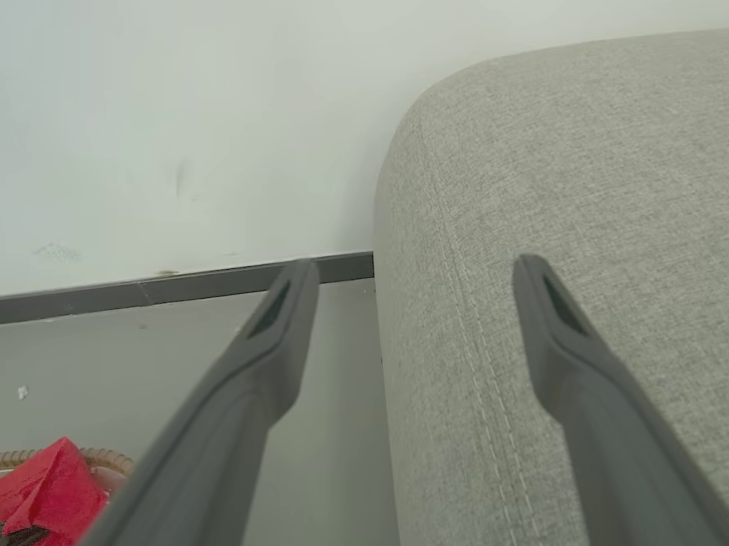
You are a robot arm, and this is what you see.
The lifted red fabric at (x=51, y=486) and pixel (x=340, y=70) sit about 37.9 cm from each other.
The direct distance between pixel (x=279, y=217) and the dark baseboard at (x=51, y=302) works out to 32.5 cm.
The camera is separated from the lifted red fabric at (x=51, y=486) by 32.3 cm.
